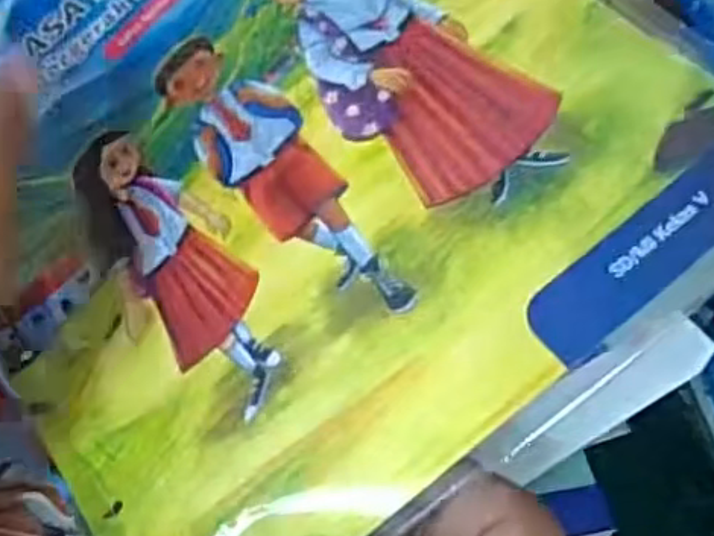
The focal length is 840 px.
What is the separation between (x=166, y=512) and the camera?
8.65 inches

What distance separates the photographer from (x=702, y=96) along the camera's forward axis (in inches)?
8.67

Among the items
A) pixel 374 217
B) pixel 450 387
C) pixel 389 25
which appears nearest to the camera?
pixel 450 387

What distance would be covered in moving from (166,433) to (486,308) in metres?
0.094

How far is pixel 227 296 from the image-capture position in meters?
0.235

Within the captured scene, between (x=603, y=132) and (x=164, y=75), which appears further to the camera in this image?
(x=164, y=75)

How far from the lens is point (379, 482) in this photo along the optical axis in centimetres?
20.5

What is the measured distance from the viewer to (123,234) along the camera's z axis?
266 mm

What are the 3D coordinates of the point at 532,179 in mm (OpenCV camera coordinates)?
(45, -23, 224)

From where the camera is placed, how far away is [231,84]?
270mm

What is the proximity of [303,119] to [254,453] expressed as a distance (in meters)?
0.100

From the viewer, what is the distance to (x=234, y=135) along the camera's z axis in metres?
0.259

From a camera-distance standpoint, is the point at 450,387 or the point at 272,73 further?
the point at 272,73

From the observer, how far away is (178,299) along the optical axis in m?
0.243

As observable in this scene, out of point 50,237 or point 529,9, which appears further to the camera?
point 50,237

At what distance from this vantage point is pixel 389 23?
0.845ft

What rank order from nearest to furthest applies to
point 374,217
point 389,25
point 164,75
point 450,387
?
1. point 450,387
2. point 374,217
3. point 389,25
4. point 164,75

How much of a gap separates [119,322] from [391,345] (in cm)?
9.0

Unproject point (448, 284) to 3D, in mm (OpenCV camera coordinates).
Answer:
(23, 5, 218)

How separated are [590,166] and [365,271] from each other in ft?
0.207

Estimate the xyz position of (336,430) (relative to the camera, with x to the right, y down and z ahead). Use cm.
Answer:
(-0.6, 4.1, 21.2)

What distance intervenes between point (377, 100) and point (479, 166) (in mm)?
39
